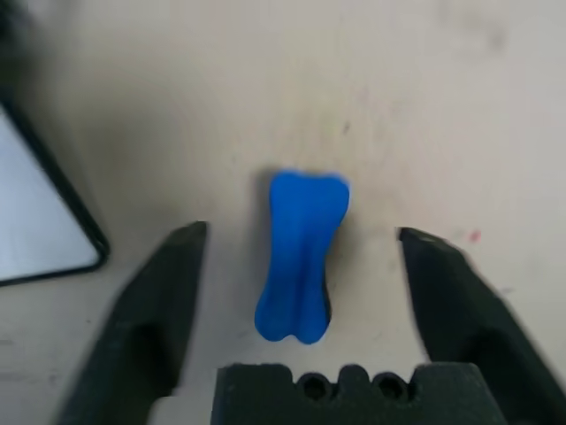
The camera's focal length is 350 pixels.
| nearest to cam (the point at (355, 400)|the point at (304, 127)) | the point at (355, 400) |
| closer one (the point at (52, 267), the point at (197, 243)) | the point at (197, 243) |
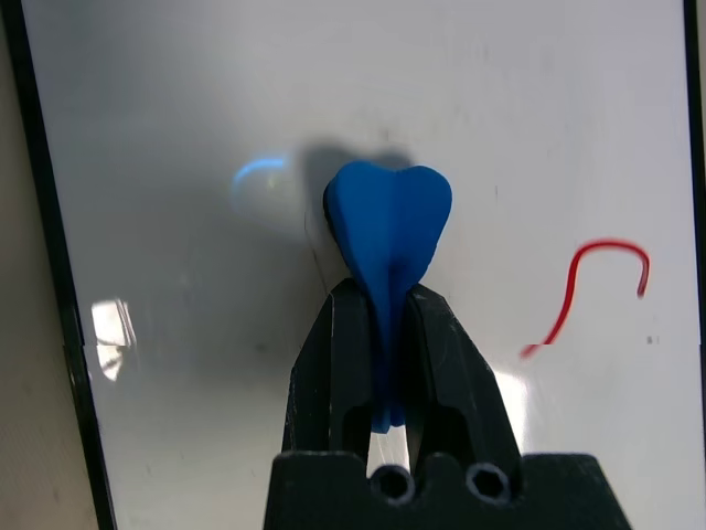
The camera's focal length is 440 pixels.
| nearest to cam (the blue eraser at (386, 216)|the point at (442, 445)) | the point at (442, 445) |
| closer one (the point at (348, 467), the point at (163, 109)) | the point at (348, 467) |
